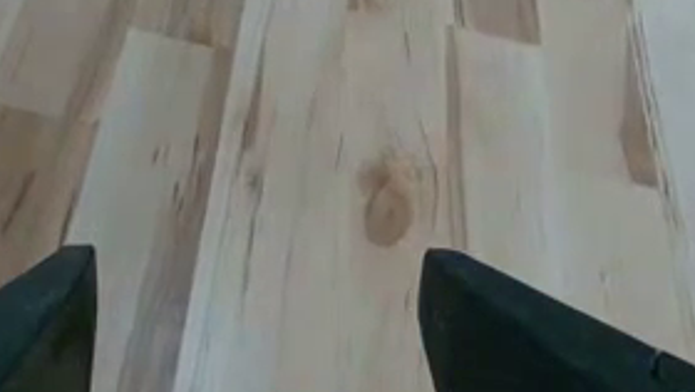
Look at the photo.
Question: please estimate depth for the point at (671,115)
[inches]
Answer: 14.8 in

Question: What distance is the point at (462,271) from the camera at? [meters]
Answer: 0.101 m

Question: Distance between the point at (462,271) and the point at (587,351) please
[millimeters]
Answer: 23 mm

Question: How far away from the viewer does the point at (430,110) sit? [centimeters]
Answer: 34.0 cm

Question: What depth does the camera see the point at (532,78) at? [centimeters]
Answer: 36.5 cm

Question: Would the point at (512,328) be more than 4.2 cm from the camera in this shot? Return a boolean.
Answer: true

